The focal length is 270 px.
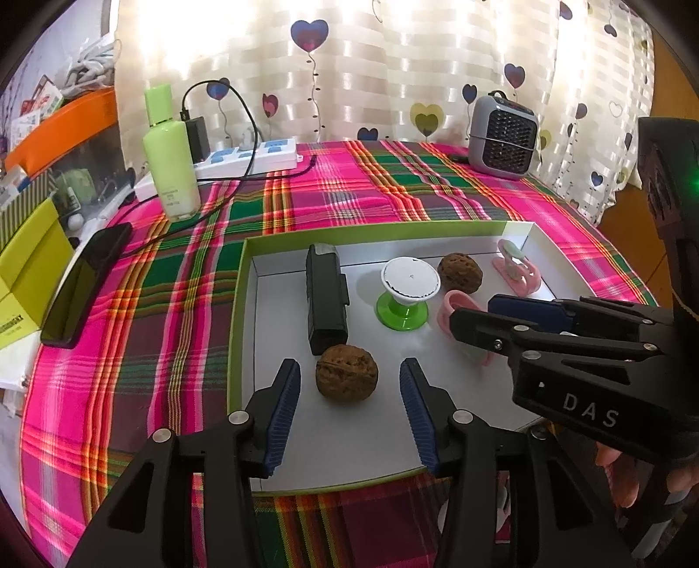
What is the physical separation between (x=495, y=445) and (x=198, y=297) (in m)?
0.194

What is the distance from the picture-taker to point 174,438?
6.2 centimetres

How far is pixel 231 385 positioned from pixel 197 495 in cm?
6.9

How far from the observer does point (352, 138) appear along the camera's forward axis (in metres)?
0.432

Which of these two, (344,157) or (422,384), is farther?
(344,157)

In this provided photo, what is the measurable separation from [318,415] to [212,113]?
0.521 metres

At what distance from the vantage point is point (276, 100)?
36.7cm

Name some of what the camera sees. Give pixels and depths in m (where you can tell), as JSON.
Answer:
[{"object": "wrinkled brown walnut", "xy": [346, 376], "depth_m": 0.118}, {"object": "dark phone", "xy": [85, 284]}]

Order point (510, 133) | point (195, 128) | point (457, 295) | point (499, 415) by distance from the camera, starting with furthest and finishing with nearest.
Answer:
point (510, 133), point (195, 128), point (457, 295), point (499, 415)

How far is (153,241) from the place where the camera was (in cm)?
21.9

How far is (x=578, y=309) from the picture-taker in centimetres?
11.2

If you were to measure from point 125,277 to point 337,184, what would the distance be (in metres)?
0.248

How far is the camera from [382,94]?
393 millimetres

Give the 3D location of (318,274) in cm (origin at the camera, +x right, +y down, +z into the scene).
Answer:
(-1.8, -1.3, 15.2)

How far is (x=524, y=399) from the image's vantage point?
6.9 centimetres

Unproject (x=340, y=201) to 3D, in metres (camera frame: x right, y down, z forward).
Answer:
(-0.009, -0.097, 0.262)

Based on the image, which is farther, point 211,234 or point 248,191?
point 248,191

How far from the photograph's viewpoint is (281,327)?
0.159m
